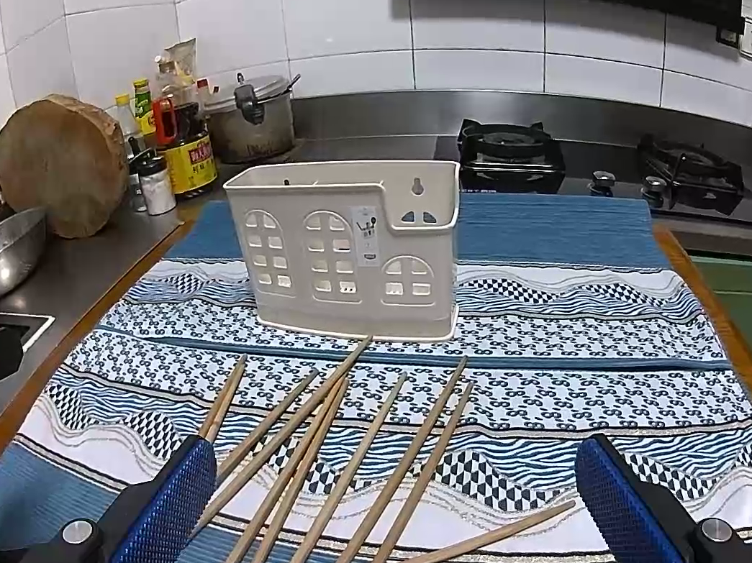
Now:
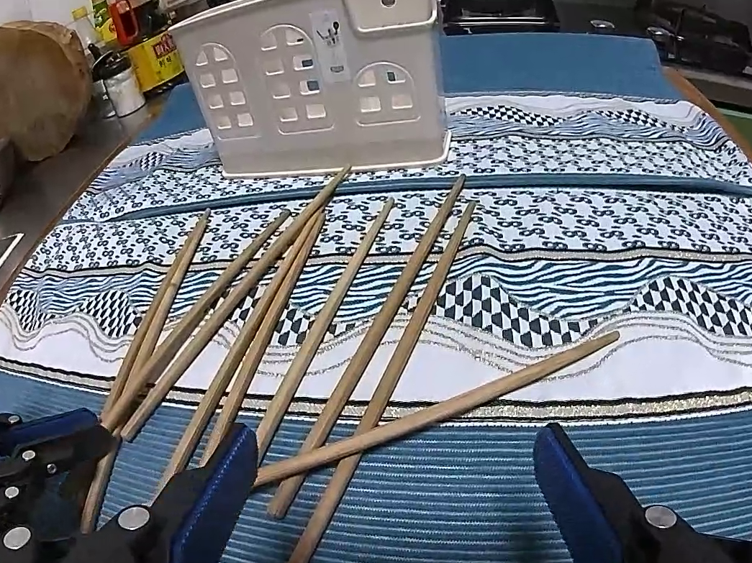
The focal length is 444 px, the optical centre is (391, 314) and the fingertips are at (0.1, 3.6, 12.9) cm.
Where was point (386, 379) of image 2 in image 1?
[394, 528]
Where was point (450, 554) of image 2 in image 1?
out of view
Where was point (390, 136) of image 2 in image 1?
[408, 315]
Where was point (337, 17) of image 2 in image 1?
[375, 213]
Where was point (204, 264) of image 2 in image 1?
[243, 408]
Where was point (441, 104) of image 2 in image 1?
[453, 292]
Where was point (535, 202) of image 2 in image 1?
[523, 384]
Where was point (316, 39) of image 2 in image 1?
[355, 229]
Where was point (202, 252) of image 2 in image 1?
[240, 395]
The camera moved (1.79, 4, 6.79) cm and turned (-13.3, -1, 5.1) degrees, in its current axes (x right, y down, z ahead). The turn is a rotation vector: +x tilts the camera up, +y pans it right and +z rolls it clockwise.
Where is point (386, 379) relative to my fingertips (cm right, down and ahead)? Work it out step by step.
Same point in image 1: (394, 528)
Lens distortion: too large to triangulate
Estimated depth ≈ 20.3 cm
Right of the camera = (x − centre x) × depth ÷ focal length = (386 − 391) × 20.3 ÷ 444 = -0.2 cm
Down from the camera = (y − centre y) × depth ÷ focal length = (379 − 314) × 20.3 ÷ 444 = 3.0 cm
Offset = (right, down, depth) − fingertips = (-0.2, 3.0, 20.3) − (0.1, 3.6, 12.9) = (-0.3, -0.6, 7.4) cm
Between the fingers? no
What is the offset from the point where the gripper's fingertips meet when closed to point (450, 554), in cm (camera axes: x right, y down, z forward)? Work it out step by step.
Same point in image 1: out of view, so can't triangulate
Estimated depth ≈ 15.2 cm
Right of the camera ≈ 2.2 cm
Down from the camera ≈ 9.2 cm
Offset = (right, down, depth) − fingertips = (2.2, 9.2, 15.2) − (0.1, 3.6, 12.9) = (2.1, 5.6, 2.3) cm
Between the fingers? no
